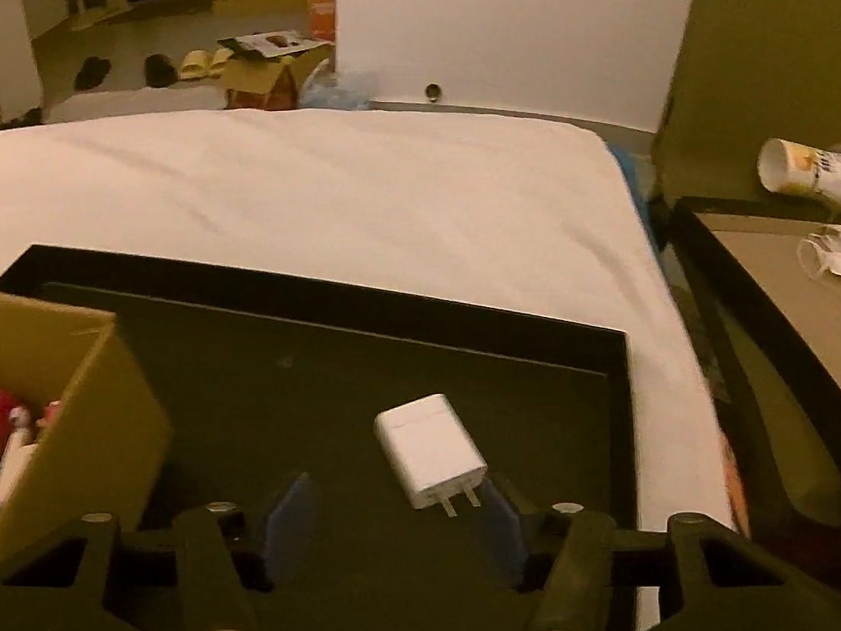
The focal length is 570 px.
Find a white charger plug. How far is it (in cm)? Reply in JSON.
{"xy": [429, 449], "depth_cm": 26.8}
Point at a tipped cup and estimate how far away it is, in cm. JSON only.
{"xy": [811, 167], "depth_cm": 48.3}
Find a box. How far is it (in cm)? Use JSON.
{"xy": [90, 422], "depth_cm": 19.4}
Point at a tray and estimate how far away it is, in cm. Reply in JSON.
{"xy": [302, 376], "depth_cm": 32.2}
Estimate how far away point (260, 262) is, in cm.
38.9
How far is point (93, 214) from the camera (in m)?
0.43
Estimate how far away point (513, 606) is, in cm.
23.3
